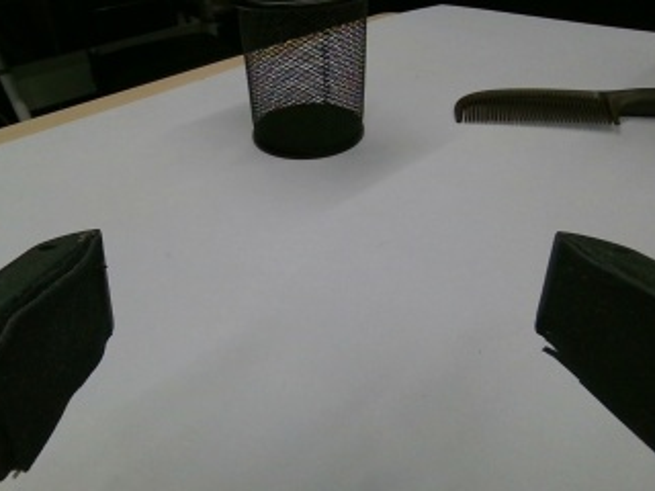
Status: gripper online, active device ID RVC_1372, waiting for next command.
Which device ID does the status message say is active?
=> The active device ID is RVC_1372.
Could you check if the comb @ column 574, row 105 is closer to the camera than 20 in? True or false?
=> True.
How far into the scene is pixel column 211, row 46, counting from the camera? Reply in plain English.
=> Its depth is about 54.2 in.
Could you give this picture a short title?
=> Desk Items Before the Gripper
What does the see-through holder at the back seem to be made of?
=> Dark metal mesh
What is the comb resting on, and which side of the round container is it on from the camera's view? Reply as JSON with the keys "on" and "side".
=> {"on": "white tabletop", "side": "right"}
